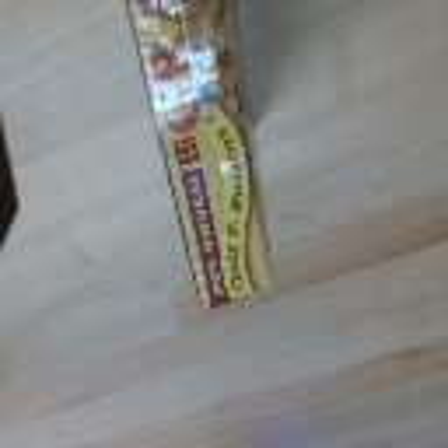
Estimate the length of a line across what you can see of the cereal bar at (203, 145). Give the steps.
Real size ≈ 3.4 cm
Opposite edges: (165, 155), (246, 136)
Size in the image = √((246 − 165)² + (155 − 136)²) = 83 px
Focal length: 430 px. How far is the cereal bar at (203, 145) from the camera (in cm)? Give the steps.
Depth = focal length × real size / size in the image = 430 × 3.4 / 83 = 17.6 cm
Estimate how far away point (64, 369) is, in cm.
39.6
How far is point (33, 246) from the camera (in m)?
0.345
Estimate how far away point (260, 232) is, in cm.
19.1
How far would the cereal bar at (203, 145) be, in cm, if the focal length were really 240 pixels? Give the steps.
Depth = focal length × real size / size in the image = 240 × 3.4 / 83 = 9.8 cm
